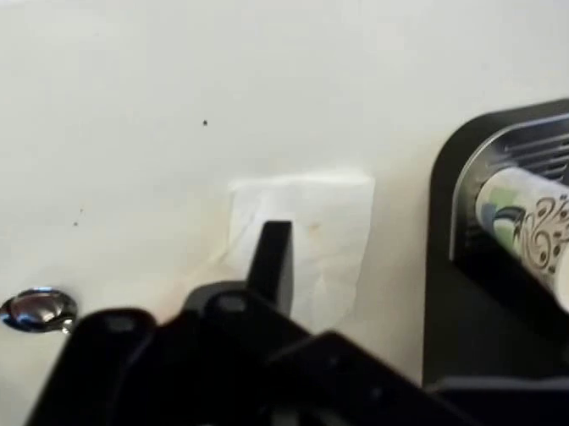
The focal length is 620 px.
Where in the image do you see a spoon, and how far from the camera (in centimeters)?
(39, 310), 44.1 centimeters

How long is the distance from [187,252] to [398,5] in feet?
0.805

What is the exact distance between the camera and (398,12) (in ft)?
1.495

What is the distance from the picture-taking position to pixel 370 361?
9.2cm

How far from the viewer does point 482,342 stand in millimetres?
529

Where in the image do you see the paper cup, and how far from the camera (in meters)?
(535, 226), 0.444 meters

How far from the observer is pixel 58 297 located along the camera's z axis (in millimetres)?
445

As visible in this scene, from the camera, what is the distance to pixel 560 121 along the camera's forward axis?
515mm

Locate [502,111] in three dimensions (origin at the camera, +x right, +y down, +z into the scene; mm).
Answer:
(191, -89, 526)

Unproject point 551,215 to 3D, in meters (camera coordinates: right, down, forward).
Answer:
(0.193, 0.002, 0.436)

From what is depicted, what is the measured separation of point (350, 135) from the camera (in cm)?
48.7

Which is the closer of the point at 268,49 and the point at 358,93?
the point at 268,49

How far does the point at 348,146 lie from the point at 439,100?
8.7cm

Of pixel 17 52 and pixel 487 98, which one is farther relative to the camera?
pixel 487 98

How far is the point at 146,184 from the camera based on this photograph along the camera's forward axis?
1.470 feet

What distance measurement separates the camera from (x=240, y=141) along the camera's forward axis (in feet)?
1.502

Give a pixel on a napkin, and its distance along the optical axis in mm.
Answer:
[328,237], 523 mm

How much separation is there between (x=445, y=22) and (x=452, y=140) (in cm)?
10.1

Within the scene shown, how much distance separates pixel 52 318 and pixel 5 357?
5.2cm
